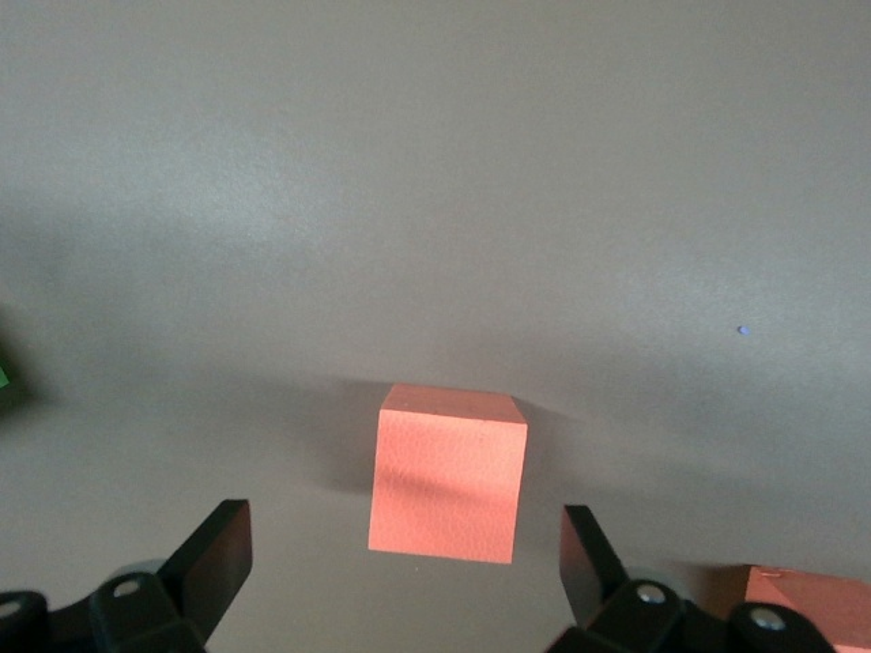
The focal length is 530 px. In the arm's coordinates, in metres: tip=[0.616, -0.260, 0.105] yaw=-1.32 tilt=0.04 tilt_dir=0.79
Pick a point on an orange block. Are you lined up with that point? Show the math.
Orange block: pixel (452, 445)
Spot straight below the gripper: (416, 479)
Error right in the picture ~ 0.015 m
Error up in the picture ~ 0.014 m
Picture right, in the arm's axes = (cos(yaw), sin(yaw)) = (cos(-1.32), sin(-1.32)) = (0.248, -0.969)
Picture up, in the arm's axes = (-sin(yaw), cos(yaw)) = (0.969, 0.248)
Move = error right * picture right + error up * picture up = 0.015 * (0.248, -0.969) + 0.014 * (0.969, 0.248) = (0.017, -0.011) m
Goal = tip + move = (0.616, -0.260) + (0.017, -0.011) = (0.633, -0.271) m
Distance to move = sqrt(0.017**2 + (-0.011)**2) = 0.02025 m
Lined up (within 0.02 m)? 0.02025 >= 0.02, so no
